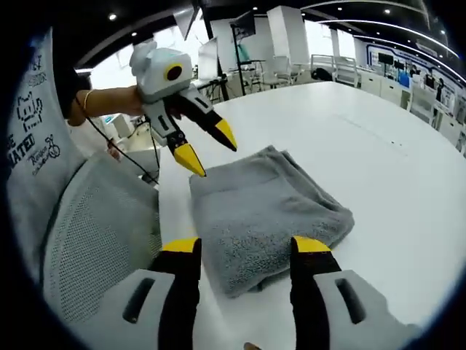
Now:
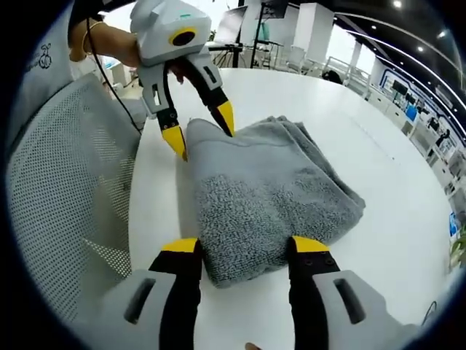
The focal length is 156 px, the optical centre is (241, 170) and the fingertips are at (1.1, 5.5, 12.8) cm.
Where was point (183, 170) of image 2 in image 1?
[194, 218]
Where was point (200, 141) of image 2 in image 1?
[200, 196]
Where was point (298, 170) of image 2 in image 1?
[283, 201]
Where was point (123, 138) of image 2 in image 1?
[142, 197]
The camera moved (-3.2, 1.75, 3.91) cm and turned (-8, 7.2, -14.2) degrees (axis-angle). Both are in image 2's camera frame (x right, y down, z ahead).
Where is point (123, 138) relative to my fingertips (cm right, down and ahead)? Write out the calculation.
In image 1: (142, 197)
Lens distortion: too large to triangulate
Estimated depth: about 20.0 cm
Right of the camera: about -19.7 cm
Down from the camera: about -5.5 cm
Offset = (right, down, depth) - fingertips = (-19.7, -5.5, 20.0) - (1.1, 5.5, 12.8) = (-20.8, -11.0, 7.2) cm
Would closing now pinch that exact spot? no
